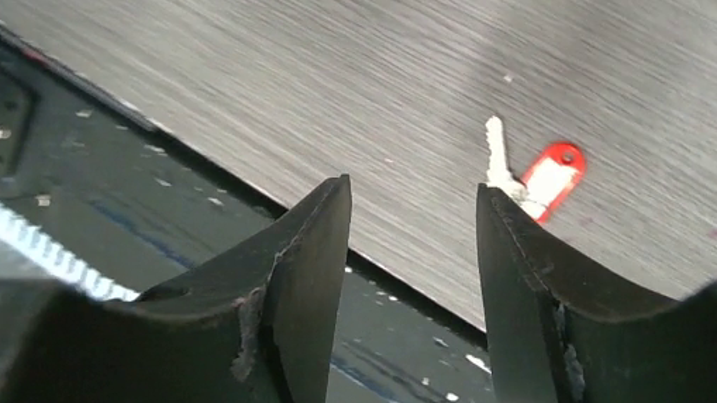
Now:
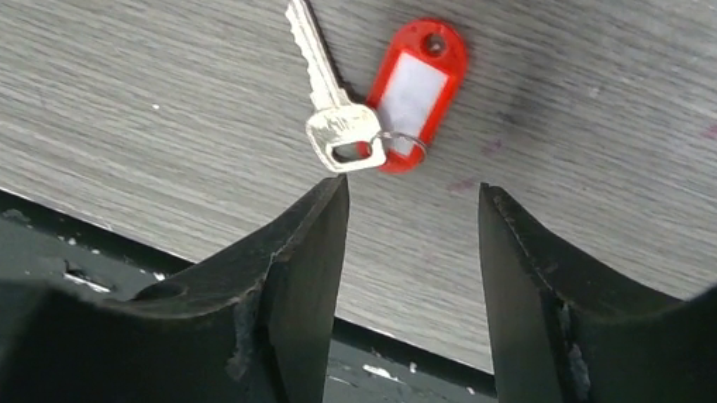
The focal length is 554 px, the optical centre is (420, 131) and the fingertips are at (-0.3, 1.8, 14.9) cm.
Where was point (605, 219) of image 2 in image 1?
[645, 276]
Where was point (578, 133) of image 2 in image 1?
[638, 221]
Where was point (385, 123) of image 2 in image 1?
[529, 195]
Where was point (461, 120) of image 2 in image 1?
[572, 203]
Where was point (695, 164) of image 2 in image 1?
[702, 252]
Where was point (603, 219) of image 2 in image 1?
[644, 275]
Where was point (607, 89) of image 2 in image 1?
[658, 200]
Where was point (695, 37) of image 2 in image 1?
[709, 180]
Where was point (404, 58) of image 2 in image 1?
[548, 160]
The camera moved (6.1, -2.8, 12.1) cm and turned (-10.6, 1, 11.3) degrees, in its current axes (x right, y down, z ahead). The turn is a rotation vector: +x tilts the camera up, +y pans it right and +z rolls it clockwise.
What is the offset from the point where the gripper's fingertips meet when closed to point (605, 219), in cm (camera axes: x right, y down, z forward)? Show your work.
In image 1: (645, 276)
Lens distortion: small
Without the rotation = (645, 276) rotated by (10.6, -1, -11.3) degrees = (642, 126)
Shift in y = 126 - 219 = -93 px
Pixels from centre = 126 - 131 = -5 px
Depth = (focal length * move down - pixels from centre * move ahead) / shift = (554 * (-2.8) - (-5) * 12.1) / (-93) = (-1551.2 - (-60.5)) / (-93) = -1490.7 / (-93) = 16.0 cm
Right of the camera = (x - centre x) * depth / focal length = (605 - 420) * 16.0 / 554 = 5.3 cm
Down from the camera = (y - centre y) * depth / focal length = (219 - 131) * 16.0 / 554 = 2.5 cm
From the fingertips = (right, down, depth) - fingertips = (5.3, 2.5, 16.0) - (-0.3, 1.8, 14.9) = (5.6, 0.7, 1.1) cm
If I closed now, would that point be between the fingertips? no
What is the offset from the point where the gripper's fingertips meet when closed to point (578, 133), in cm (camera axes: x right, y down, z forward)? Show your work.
In image 1: (638, 221)
Lens distortion: small
Without the rotation = (638, 221) rotated by (10.6, -1, -11.3) degrees = (629, 75)
Shift in y = 75 - 133 = -58 px
Pixels from centre = 75 - 131 = -56 px
Depth = (focal length * move down - pixels from centre * move ahead) / shift = (554 * (-2.8) - (-56) * 12.1) / (-58) = (-1551.2 - (-677.6)) / (-58) = -873.6 / (-58) = 15.1 cm
Right of the camera = (x - centre x) * depth / focal length = (578 - 420) * 15.1 / 554 = 4.3 cm
Down from the camera = (y - centre y) * depth / focal length = (133 - 131) * 15.1 / 554 = 0.1 cm
From the fingertips = (right, down, depth) - fingertips = (4.3, 0.1, 15.1) - (-0.3, 1.8, 14.9) = (4.6, -1.7, 0.2) cm
If I closed now, would that point be between the fingertips? maybe
